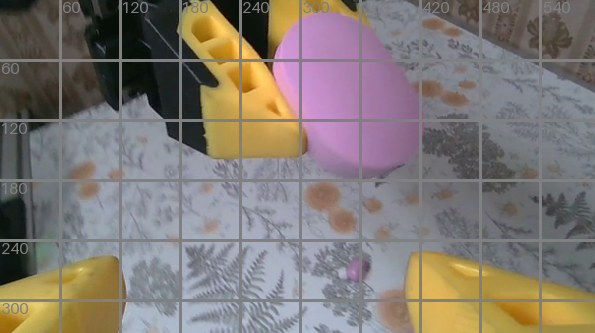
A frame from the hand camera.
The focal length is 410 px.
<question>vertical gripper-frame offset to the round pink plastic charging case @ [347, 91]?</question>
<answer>up by 0.9 in</answer>
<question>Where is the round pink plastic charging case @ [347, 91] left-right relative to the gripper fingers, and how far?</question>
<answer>right by 1.1 in</answer>
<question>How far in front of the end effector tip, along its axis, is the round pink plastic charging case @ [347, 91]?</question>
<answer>about 2.1 in</answer>
